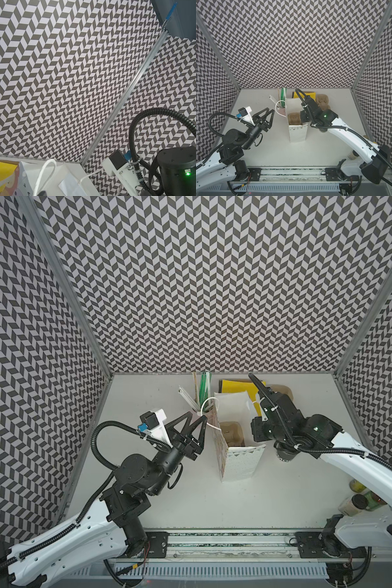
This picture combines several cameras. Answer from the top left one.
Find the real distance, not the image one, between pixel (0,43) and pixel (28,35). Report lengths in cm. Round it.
9

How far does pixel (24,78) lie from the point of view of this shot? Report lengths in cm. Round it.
55

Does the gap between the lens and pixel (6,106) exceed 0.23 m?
yep

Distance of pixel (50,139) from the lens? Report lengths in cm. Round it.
73

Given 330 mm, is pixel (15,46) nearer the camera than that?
nope

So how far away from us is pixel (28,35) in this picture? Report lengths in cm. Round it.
52

